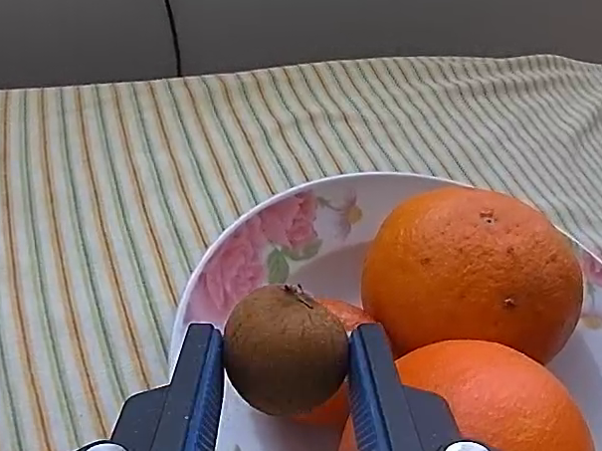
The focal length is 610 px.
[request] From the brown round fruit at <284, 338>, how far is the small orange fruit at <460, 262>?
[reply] Approx. 0.082 meters.
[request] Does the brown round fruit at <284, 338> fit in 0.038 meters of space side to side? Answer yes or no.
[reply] Yes.
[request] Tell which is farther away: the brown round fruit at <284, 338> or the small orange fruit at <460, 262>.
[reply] The small orange fruit.
